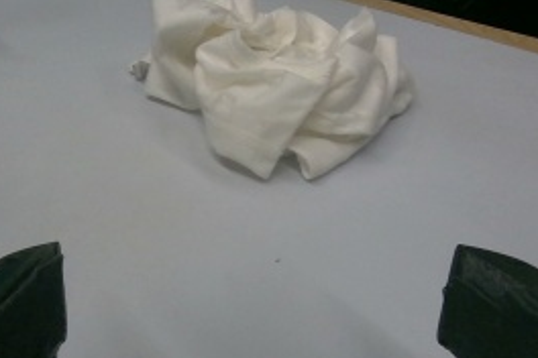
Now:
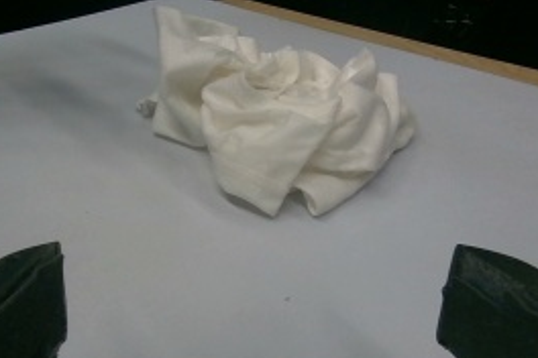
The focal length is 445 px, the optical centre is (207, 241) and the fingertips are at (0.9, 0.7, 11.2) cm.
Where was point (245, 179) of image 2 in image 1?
[238, 141]
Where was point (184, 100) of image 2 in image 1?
[177, 60]
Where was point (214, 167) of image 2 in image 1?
[207, 129]
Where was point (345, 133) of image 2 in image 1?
[341, 95]
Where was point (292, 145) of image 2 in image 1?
[287, 105]
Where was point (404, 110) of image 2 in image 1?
[403, 75]
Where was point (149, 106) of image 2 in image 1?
[142, 68]
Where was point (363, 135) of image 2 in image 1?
[360, 97]
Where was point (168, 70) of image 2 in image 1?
[161, 27]
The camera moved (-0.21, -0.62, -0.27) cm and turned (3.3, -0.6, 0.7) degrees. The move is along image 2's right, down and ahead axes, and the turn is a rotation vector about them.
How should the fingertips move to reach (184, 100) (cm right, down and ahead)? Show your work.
Same point in image 1: (177, 60)
Lens distortion: small, but the shift is too small to rely on once the turn is undone
Depth ≈ 27.6 cm
Right of the camera = (x - centre x) * depth / focal length = (184 - 207) * 27.6 / 445 = -1.4 cm
Down from the camera = (y - centre y) * depth / focal length = (100 - 241) * 27.6 / 445 = -8.7 cm
Offset = (right, down, depth) - fingertips = (-1.4, -8.7, 27.6) - (0.9, 0.7, 11.2) = (-2.3, -9.4, 16.4) cm
If I closed now, would that point be between the fingertips? no
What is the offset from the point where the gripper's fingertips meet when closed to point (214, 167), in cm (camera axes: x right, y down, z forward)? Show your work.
Same point in image 1: (207, 129)
Lens distortion: small, but the shift is too small to rely on once the turn is undone
Depth ≈ 24.5 cm
Right of the camera = (x - centre x) * depth / focal length = (214 - 207) * 24.5 / 445 = 0.4 cm
Down from the camera = (y - centre y) * depth / focal length = (167 - 241) * 24.5 / 445 = -4.1 cm
Offset = (right, down, depth) - fingertips = (0.4, -4.1, 24.5) - (0.9, 0.7, 11.2) = (-0.5, -4.8, 13.3) cm
If I closed now, would that point be between the fingertips? no
